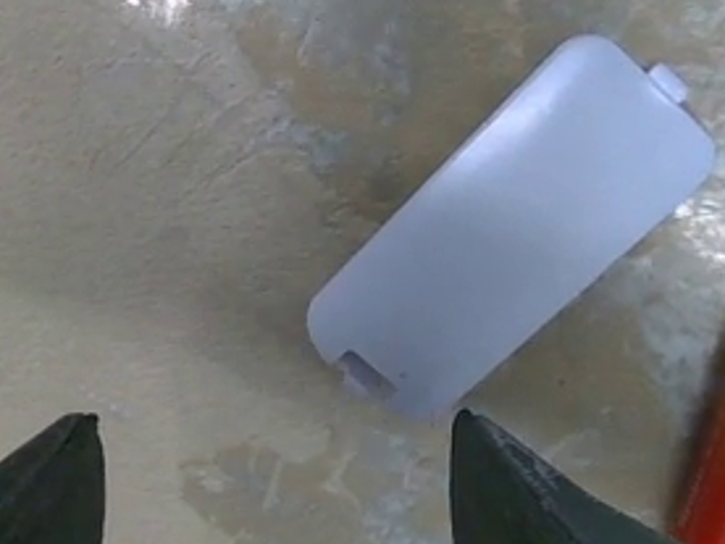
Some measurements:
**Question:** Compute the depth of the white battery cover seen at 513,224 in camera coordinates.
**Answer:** I'd say 14.9 centimetres.

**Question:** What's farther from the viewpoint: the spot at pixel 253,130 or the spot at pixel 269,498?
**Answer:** Farther: the spot at pixel 269,498

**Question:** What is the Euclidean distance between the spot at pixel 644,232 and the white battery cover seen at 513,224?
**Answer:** 1.8 centimetres

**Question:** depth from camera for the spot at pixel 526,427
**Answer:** 16.8 centimetres, roughly.

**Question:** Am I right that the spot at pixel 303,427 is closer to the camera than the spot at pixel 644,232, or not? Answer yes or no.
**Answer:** No

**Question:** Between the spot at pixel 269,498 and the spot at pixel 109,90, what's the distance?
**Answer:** ~7.7 centimetres

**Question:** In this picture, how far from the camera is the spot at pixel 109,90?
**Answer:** Maybe 15.2 centimetres.

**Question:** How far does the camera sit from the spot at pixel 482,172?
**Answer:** The depth is 14.7 centimetres.

